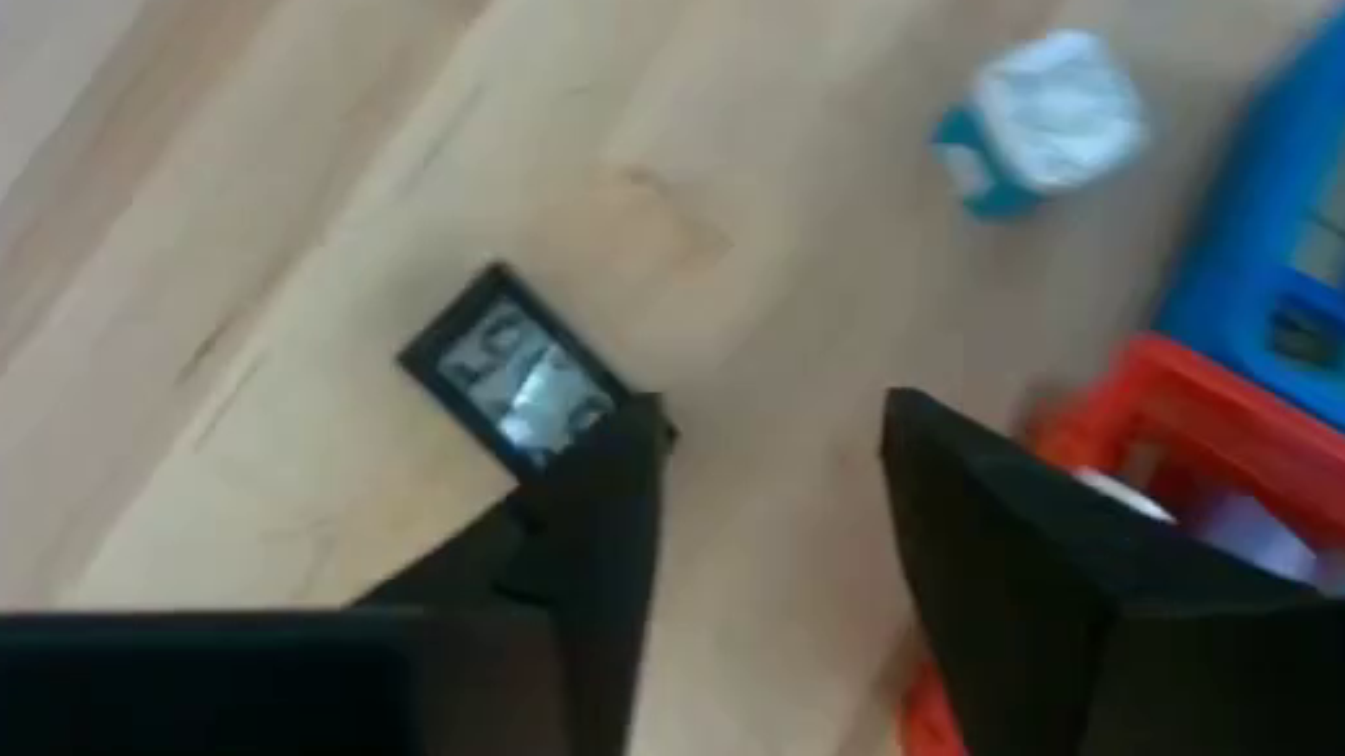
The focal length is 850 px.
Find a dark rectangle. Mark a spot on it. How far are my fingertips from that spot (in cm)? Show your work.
Where the fingertips would meet: pixel (792, 435), depth ≈ 10.9 cm
Dark rectangle: pixel (515, 383), depth ≈ 20.6 cm
Forward = object depth − fingertip depth = 20.6 − 10.9 = 9.7 cm
Right of the fingertips ≈ -5.8 cm
Down from the fingertips ≈ 0.4 cm
Distance = √(forward² + right² + down²) = √(9.7² + (-5.8)² + 0.4²) = 11.3 cm
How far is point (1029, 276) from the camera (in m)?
0.233
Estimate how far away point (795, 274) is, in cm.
22.8
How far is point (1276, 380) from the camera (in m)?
0.173
